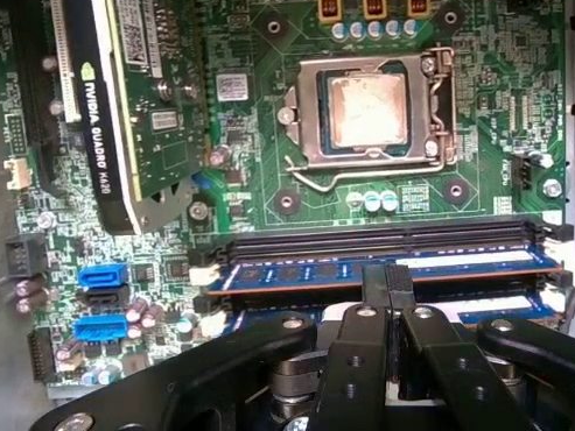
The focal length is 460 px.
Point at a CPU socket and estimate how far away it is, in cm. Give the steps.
Pixel: (364, 113)
Opposite edges: (280, 123), (454, 108)
Span in pixels = sqrt((454 - 280)^2 + (123 - 108)^2) = 175 px
Real span ≈ 7.5 cm
Distance = focal length * real span / span in pixels = 460 * 7.5 / 175 = 19.7 cm
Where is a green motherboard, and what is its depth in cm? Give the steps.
Pixel: (336, 53)
Opposite edges: (2, 107), (563, 104)
Span in pixels = sqrt((563 - 2)^2 + (107 - 104)^2) = 561 px
Real span ≈ 24.4 cm
Distance = focal length * real span / span in pixels = 460 * 24.4 / 561 = 20.0 cm
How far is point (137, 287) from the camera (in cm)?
20.7
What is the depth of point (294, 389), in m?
0.11
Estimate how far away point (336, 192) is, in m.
0.20
